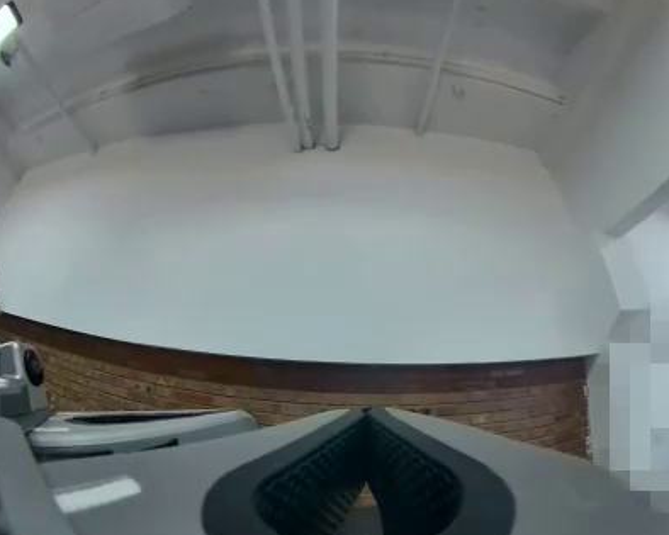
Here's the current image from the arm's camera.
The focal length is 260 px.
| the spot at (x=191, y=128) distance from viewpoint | 192 centimeters |
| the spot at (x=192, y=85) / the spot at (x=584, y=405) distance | 339 centimeters |
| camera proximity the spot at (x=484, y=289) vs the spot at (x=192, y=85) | the spot at (x=484, y=289) |
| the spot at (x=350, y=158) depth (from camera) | 167 centimeters |
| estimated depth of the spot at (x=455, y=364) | 109 centimeters |
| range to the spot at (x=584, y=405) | 97 centimeters |
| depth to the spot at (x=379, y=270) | 130 centimeters |
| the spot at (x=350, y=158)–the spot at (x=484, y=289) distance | 119 centimeters |
